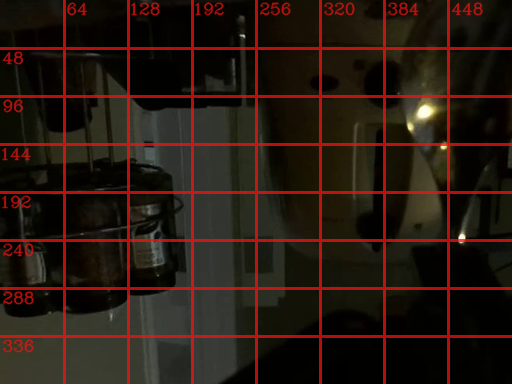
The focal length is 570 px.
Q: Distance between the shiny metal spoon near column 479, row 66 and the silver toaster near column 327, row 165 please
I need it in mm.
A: 215
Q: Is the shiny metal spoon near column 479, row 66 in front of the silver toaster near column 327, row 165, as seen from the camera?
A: Yes.
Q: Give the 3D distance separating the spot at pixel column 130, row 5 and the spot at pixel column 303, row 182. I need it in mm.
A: 185
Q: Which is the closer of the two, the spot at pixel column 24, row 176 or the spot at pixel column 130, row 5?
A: spot at pixel column 130, row 5
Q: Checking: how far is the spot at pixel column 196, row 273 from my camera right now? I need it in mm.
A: 1843
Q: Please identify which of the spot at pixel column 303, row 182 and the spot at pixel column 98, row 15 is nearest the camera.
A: spot at pixel column 98, row 15
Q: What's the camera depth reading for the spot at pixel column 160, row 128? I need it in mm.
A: 1782
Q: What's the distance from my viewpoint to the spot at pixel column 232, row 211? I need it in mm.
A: 1821
